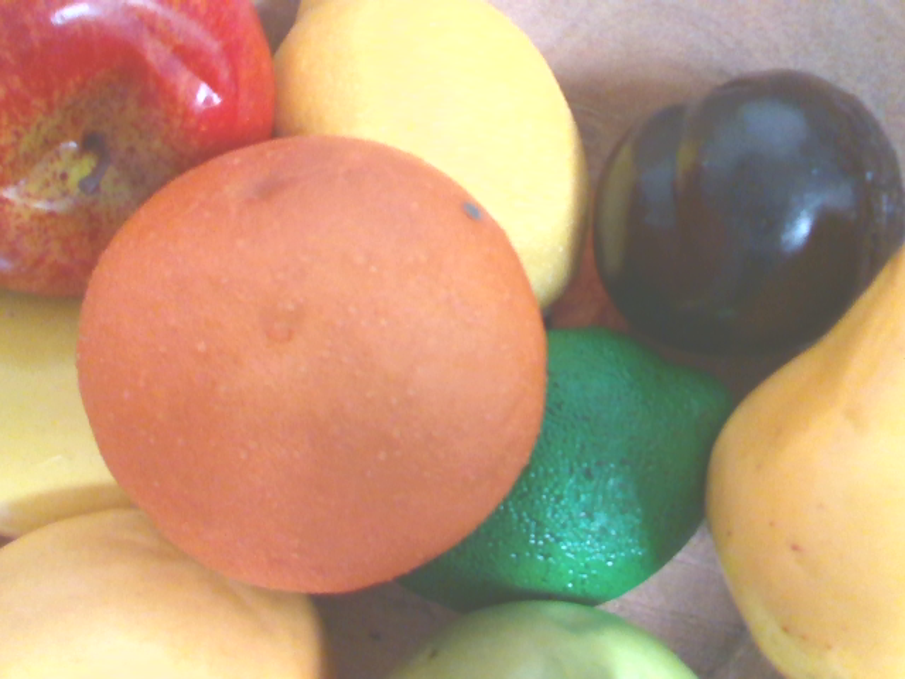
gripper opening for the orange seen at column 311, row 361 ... 6.7 centimetres
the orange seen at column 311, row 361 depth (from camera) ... 11.5 centimetres
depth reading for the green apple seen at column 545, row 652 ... 15.1 centimetres
